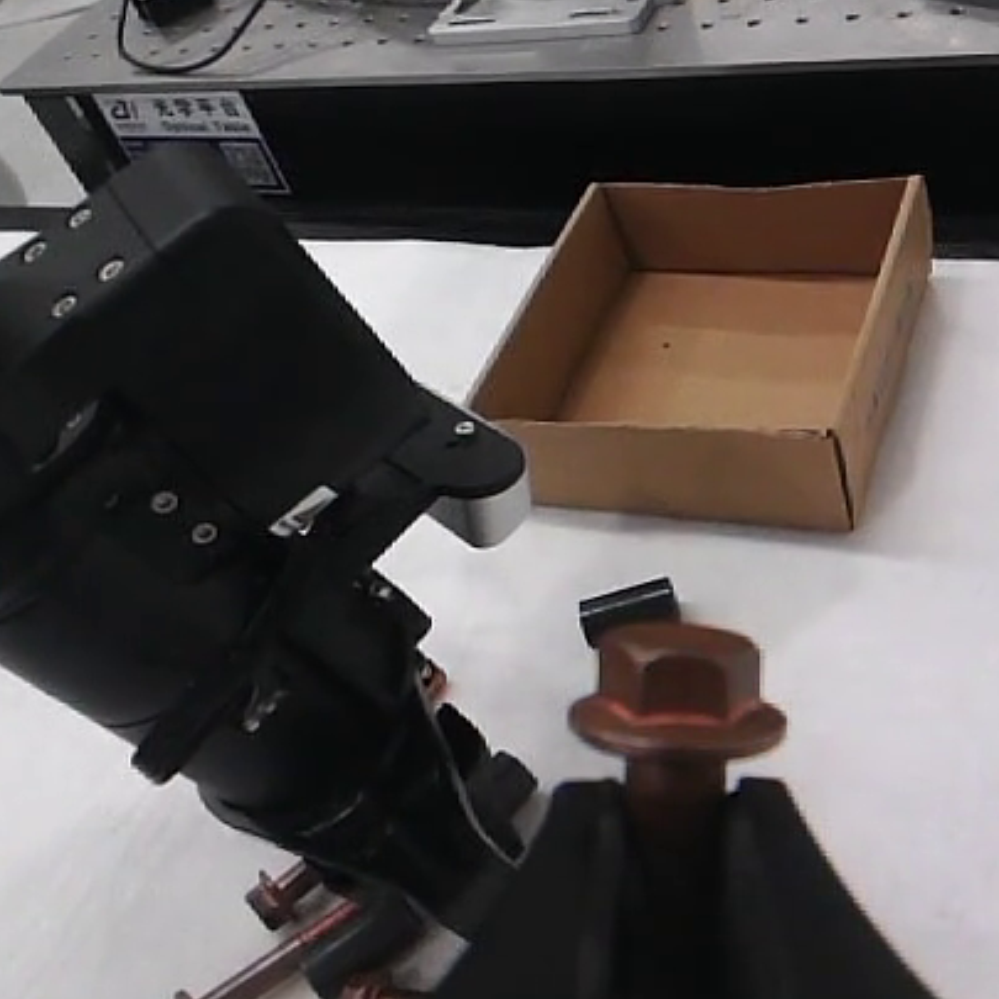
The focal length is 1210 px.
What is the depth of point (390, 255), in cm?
61.5
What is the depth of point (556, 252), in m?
0.495
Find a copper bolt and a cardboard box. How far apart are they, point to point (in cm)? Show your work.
Copper bolt: at (677, 711), depth ≈ 10.6 cm
Cardboard box: at (716, 349), depth ≈ 50.5 cm
Difference across the image ≈ 8.5 cm
Depth difference = 50.5 - 10.6 = 39.9 cm
Distance = sqrt(difference across the image^2 + depth difference^2) = sqrt(8.5^2 + 39.9^2) = 40.8 cm
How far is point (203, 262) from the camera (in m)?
0.220
